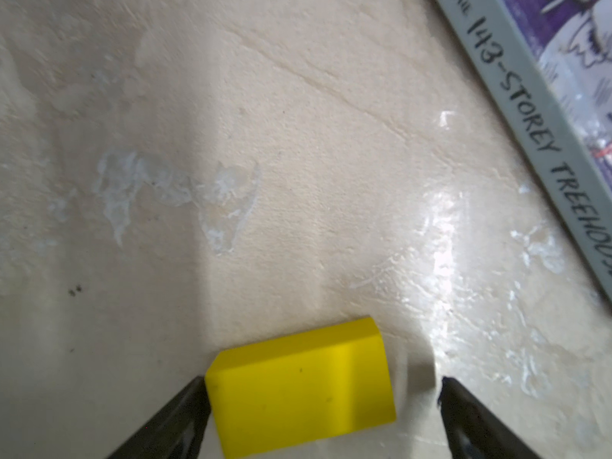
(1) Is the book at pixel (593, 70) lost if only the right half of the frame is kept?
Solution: no
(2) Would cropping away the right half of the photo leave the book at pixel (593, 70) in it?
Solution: no
